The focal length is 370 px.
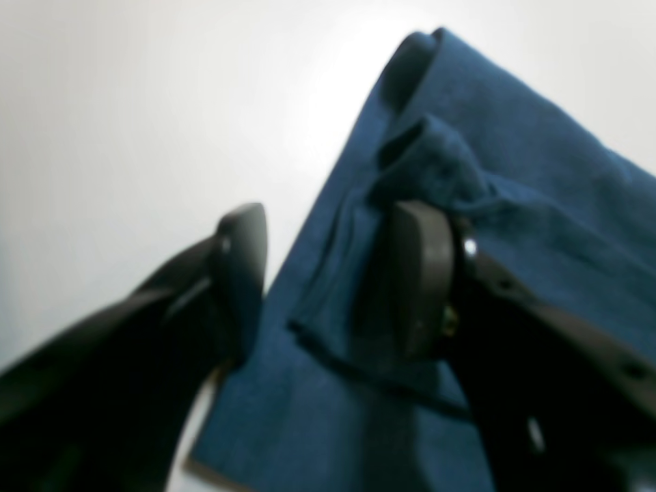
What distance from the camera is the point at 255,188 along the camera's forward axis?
0.126 meters

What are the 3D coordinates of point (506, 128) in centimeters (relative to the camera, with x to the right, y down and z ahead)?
(6.4, -4.2, 13.2)

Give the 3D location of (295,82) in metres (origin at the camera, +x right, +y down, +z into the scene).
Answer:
(-0.011, -0.058, 0.132)

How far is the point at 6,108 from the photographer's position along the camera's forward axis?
119 mm

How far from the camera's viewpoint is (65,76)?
0.123 m

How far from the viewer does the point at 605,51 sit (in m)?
0.151

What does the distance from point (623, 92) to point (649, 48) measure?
0.086ft

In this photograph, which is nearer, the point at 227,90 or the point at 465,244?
the point at 465,244

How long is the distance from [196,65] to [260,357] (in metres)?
0.100

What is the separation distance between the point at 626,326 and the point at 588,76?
100 millimetres

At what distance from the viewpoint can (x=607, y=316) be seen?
0.128 m

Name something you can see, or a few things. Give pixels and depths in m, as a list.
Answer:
- t-shirt (538, 226): 0.129 m

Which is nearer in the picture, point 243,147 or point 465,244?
point 465,244

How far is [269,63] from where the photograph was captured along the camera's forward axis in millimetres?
132

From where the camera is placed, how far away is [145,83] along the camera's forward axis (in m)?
0.126

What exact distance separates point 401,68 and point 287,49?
0.042 metres

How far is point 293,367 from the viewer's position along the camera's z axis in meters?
0.111
